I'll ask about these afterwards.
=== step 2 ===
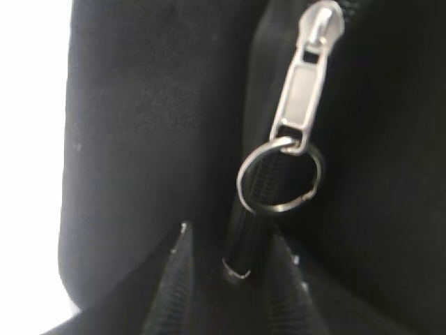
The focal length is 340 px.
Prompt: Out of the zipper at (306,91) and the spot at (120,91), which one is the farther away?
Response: the spot at (120,91)

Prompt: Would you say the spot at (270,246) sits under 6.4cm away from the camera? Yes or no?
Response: no

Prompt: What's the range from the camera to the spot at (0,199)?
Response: approximately 16.8cm

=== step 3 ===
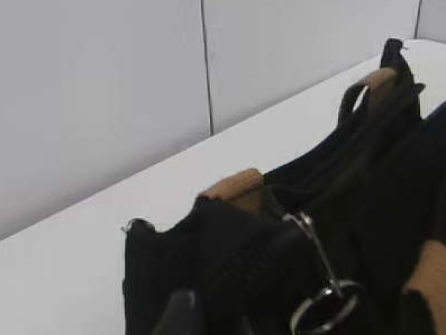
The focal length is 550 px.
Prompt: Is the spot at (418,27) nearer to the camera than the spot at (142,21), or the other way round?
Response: the spot at (142,21)

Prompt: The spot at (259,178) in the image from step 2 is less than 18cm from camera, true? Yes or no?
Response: yes

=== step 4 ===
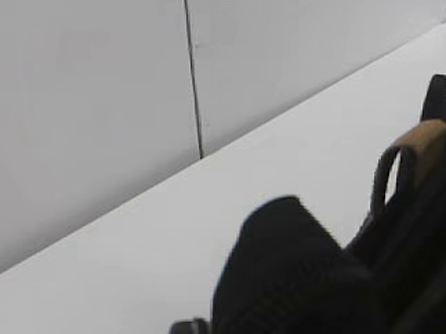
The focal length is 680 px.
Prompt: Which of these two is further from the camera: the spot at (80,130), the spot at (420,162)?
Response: the spot at (80,130)

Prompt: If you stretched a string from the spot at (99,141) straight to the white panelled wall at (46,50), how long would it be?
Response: approximately 8.8cm

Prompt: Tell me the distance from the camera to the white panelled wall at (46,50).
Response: approximately 46.2cm

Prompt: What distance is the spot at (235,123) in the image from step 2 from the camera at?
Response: approximately 10.8cm

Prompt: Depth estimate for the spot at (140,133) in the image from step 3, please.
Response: approximately 56.5cm

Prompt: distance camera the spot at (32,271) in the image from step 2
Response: approximately 16.3cm

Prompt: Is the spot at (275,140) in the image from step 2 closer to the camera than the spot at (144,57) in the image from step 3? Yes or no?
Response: yes

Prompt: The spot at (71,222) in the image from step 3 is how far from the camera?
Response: approximately 50.7cm

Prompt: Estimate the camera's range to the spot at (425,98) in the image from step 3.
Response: approximately 65.7cm

